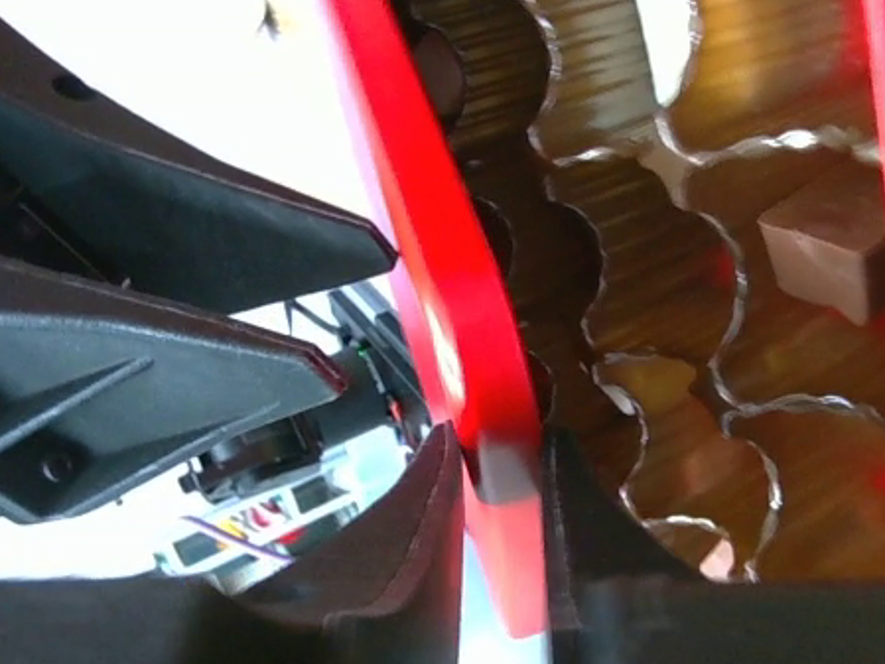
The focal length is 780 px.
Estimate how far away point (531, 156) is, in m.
0.199
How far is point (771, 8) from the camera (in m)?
0.120
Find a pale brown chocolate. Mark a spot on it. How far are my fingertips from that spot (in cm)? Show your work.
Where the fingertips would meet: pixel (505, 441), depth ≈ 14.9 cm
Pale brown chocolate: pixel (826, 257), depth ≈ 11.5 cm
Ahead = object depth − fingertip depth = 11.5 − 14.9 = -3.4 cm
Right of the fingertips ≈ 4.9 cm
Down from the fingertips ≈ -3.2 cm
Distance = √(ahead² + right² + down²) = √((-3.4)² + 4.9² + (-3.2)²) = 6.8 cm
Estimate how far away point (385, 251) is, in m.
0.176
